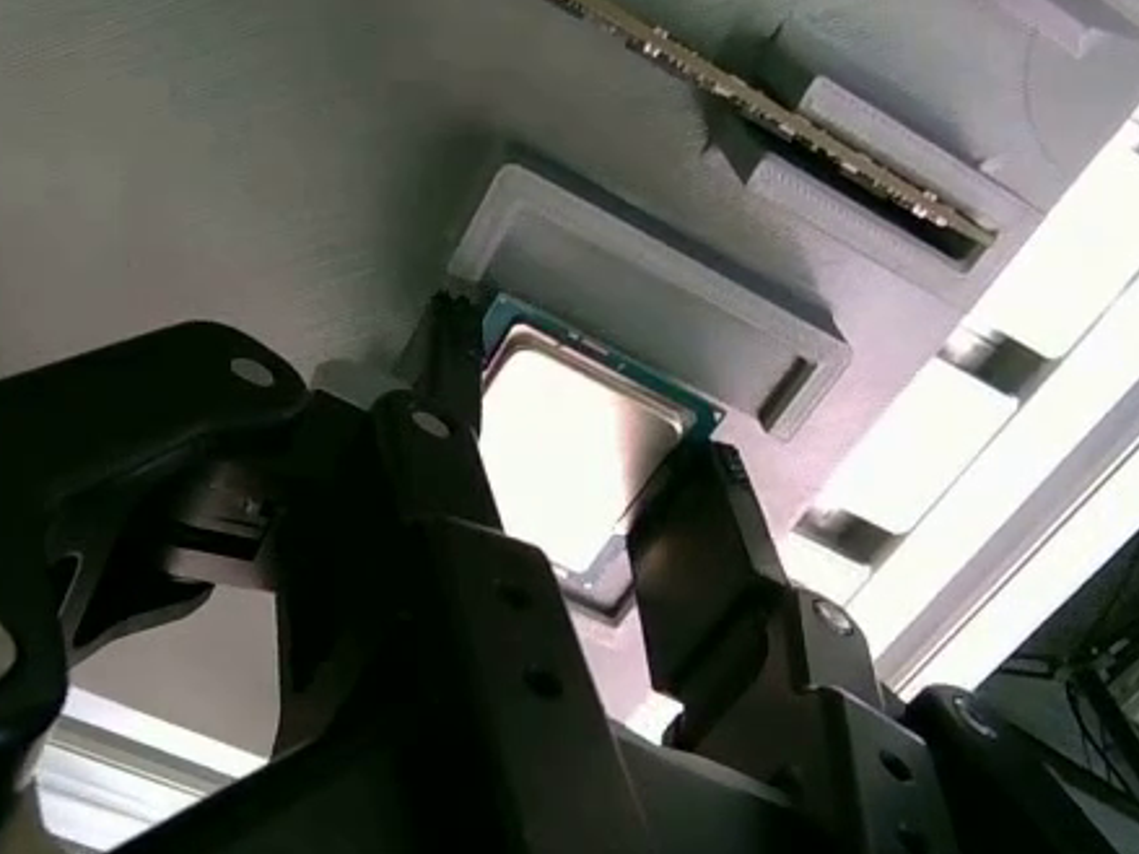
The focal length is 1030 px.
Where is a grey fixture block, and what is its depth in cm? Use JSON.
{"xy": [548, 237], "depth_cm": 14.1}
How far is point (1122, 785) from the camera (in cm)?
104.4
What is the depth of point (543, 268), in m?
0.14
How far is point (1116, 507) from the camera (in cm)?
18.2
